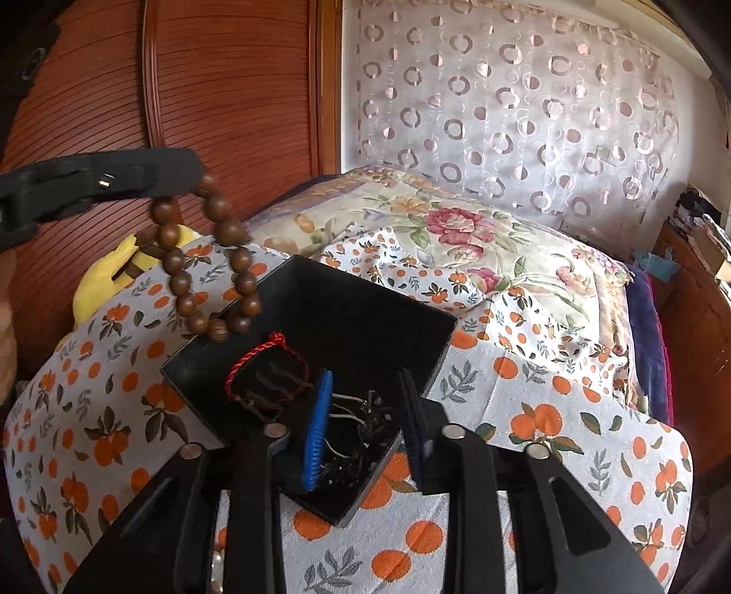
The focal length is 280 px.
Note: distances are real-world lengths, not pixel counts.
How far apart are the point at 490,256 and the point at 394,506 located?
0.824m

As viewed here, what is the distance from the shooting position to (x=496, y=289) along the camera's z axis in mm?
686

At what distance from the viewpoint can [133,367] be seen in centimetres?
18.7

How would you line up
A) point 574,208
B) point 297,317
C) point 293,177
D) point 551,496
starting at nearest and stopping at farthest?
point 551,496, point 297,317, point 293,177, point 574,208

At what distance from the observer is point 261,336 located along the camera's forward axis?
19.5cm

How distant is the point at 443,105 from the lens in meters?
1.447

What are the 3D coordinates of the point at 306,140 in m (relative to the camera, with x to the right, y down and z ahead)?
(-0.248, -0.732, 1.049)

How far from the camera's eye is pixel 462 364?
0.200 m

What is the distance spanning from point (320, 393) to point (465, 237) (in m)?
0.903

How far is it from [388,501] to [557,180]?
1954 millimetres

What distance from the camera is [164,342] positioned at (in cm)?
21.1

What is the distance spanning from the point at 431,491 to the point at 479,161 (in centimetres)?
196.9

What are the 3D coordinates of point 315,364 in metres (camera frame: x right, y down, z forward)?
(-0.034, 0.040, 0.196)

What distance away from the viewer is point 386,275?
2.269 ft

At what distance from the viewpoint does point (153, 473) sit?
12.7 cm

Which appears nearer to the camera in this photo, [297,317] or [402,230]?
[297,317]

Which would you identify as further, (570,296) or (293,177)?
(293,177)
